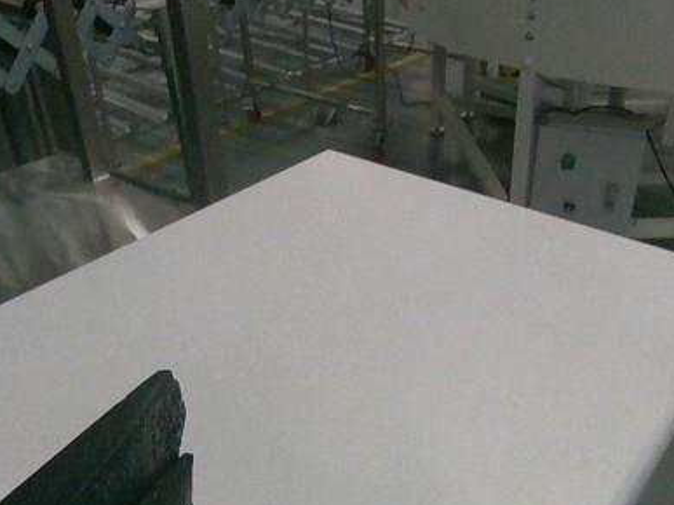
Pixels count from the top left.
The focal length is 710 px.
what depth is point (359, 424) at 46.3 centimetres
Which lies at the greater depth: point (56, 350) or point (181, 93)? point (181, 93)
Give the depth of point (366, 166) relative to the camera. 82.5 centimetres
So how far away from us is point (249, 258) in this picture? 66.6 centimetres
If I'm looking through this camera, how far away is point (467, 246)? 65.3 centimetres
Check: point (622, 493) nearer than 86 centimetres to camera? yes
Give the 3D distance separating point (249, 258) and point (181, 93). 50.3 centimetres
